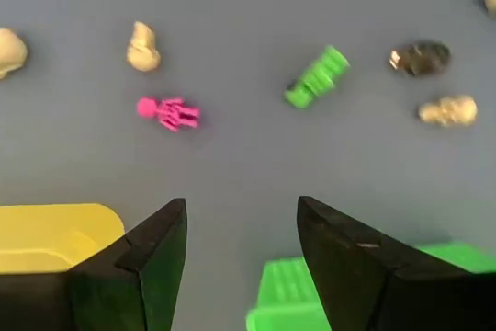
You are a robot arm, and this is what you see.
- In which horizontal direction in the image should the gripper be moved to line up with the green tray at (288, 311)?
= right
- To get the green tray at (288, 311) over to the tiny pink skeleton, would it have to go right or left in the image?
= left
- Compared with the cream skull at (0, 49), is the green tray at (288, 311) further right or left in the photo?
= right
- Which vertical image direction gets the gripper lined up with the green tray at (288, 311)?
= down
